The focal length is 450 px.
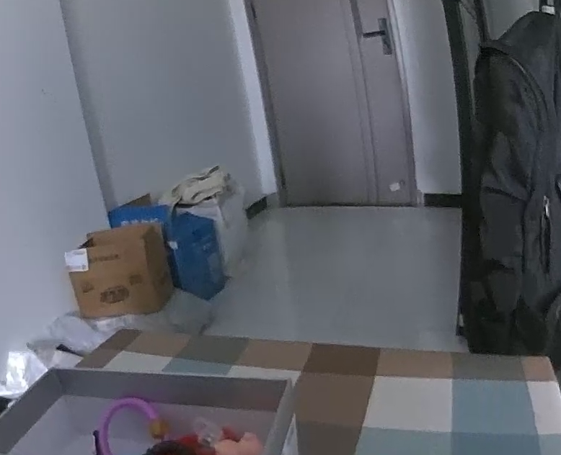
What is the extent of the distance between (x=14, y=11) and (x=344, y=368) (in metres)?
1.331

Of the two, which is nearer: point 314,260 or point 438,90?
point 314,260

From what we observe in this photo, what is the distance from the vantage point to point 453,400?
0.289 metres

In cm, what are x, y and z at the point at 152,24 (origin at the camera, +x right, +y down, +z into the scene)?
(-50.3, -90.1, 171.9)

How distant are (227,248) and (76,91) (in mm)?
787

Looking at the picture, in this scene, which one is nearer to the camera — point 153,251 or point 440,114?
point 153,251

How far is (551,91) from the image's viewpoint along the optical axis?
38.5cm

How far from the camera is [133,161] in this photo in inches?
63.18

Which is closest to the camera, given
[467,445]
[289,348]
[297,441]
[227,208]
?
[467,445]

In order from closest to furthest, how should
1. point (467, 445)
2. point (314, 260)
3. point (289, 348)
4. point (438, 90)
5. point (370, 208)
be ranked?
point (467, 445), point (289, 348), point (314, 260), point (438, 90), point (370, 208)

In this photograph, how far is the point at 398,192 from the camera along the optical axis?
8.107 feet

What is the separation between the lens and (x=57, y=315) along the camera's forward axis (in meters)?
1.177

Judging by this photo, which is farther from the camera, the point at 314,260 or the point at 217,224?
the point at 314,260

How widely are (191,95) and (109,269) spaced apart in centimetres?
112.0

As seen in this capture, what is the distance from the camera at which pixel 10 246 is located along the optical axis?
41.07 inches

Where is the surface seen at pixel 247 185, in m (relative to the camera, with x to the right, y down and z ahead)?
(-0.180, -0.240, 2.516)

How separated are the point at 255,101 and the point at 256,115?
88 millimetres

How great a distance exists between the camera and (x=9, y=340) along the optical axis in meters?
1.007

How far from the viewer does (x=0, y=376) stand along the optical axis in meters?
0.962

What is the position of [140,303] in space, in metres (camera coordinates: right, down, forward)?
(-0.388, 0.204, 1.179)

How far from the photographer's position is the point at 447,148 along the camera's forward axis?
2.306 m

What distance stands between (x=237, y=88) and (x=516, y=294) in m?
2.222

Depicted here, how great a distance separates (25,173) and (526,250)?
1194 mm
